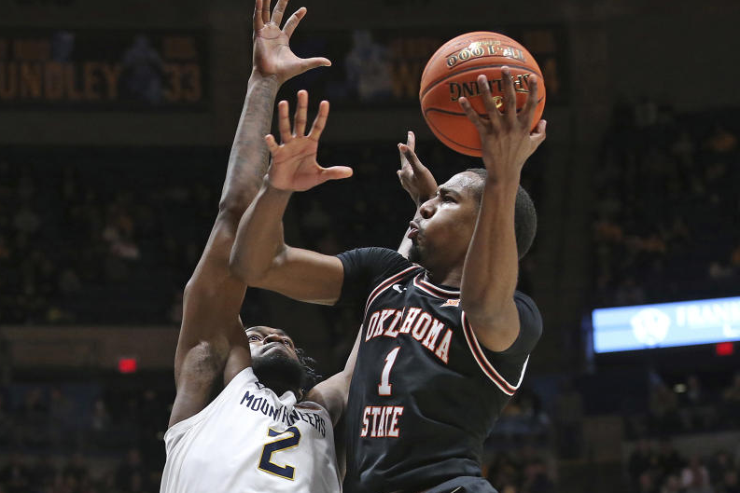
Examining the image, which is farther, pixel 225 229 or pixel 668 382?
pixel 668 382

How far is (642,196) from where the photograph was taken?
18496mm

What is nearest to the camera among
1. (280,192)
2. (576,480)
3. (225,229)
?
(280,192)

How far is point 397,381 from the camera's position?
11.7ft

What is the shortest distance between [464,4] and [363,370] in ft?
56.4

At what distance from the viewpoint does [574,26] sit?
20256 millimetres

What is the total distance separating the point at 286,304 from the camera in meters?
17.7

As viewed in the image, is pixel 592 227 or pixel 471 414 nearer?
pixel 471 414

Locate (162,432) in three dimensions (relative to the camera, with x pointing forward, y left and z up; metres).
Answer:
(14.07, 2.66, -2.40)

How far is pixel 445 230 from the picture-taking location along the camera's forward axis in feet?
12.2

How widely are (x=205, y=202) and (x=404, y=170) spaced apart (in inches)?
566

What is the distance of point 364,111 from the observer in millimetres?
19829

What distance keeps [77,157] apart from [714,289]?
35.0ft

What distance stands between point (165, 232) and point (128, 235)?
2.01ft

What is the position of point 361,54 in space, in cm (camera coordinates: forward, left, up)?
(1871, 14, 326)

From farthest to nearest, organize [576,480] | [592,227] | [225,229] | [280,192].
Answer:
1. [592,227]
2. [576,480]
3. [225,229]
4. [280,192]

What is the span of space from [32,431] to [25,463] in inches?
17.3

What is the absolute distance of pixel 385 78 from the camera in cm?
1875

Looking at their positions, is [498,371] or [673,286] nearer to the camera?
[498,371]

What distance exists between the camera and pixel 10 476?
43.9ft

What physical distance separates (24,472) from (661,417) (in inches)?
322

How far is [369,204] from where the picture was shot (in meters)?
18.7

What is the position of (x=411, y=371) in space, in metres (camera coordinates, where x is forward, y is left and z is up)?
(3.57, -0.13, -0.41)
